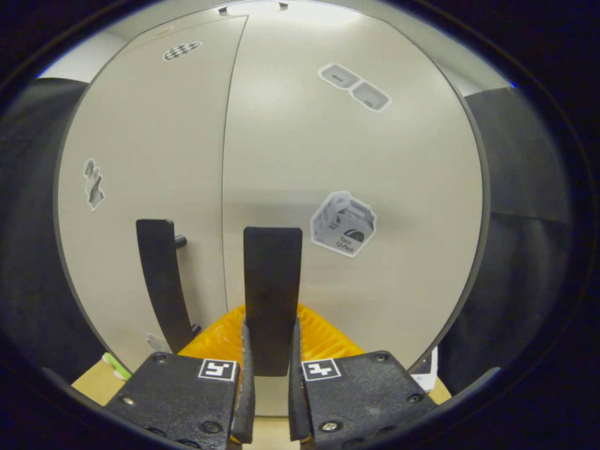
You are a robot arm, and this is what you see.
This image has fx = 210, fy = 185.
estimated 3D distance, pixel (x=399, y=254) to pixel (x=163, y=132):
221mm
nearer item, pixel (x=290, y=138) vs pixel (x=431, y=271):
Pixel (x=290, y=138)
pixel (x=118, y=339) distance from lens:
145mm
pixel (x=300, y=184) distance from lens:
134mm
range to pixel (x=399, y=254):
146mm
pixel (x=163, y=132) depth value:
119mm
pixel (x=317, y=298) camera distance:
148mm
distance pixel (x=317, y=298) to pixel (x=431, y=271):
109mm
